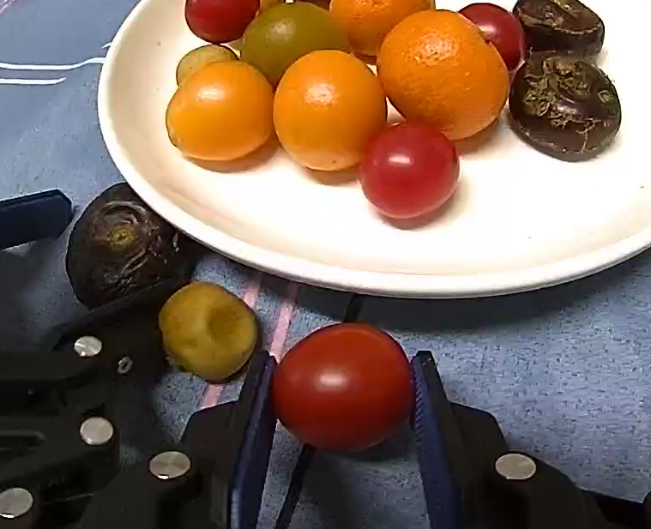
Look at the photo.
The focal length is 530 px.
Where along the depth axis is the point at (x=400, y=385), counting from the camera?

About 11.0 cm

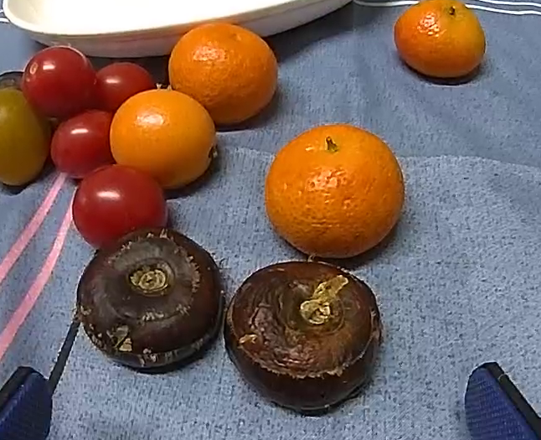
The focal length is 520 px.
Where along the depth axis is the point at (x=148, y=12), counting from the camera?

About 29.4 cm

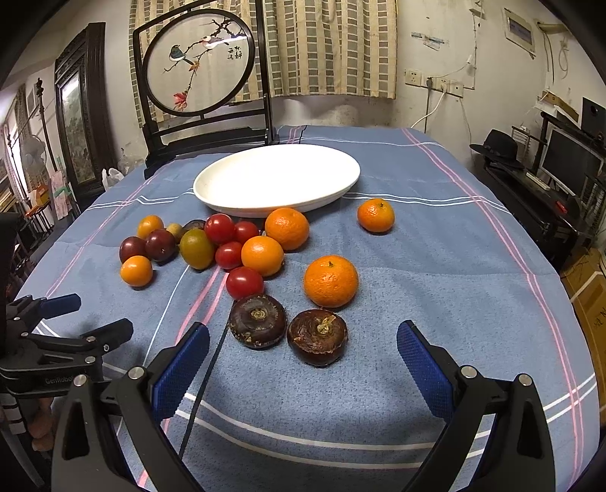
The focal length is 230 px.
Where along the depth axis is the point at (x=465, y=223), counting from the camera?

About 25.5 cm

